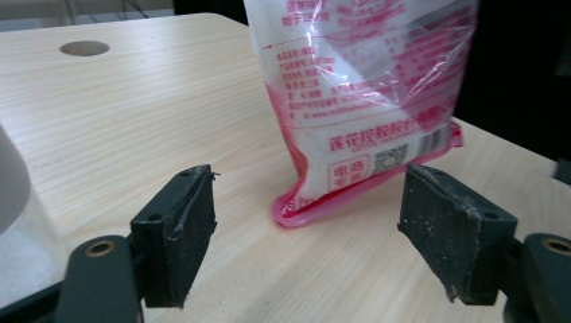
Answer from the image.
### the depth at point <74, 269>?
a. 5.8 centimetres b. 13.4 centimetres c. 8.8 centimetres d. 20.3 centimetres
a

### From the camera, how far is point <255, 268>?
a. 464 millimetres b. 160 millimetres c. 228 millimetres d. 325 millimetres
b

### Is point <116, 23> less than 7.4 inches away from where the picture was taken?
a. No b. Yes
a

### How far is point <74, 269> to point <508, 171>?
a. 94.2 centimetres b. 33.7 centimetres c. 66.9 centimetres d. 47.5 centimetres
b

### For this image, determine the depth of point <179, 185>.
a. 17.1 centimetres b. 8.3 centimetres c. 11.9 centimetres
b

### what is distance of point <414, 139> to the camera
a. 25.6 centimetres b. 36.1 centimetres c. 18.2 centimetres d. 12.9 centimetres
c

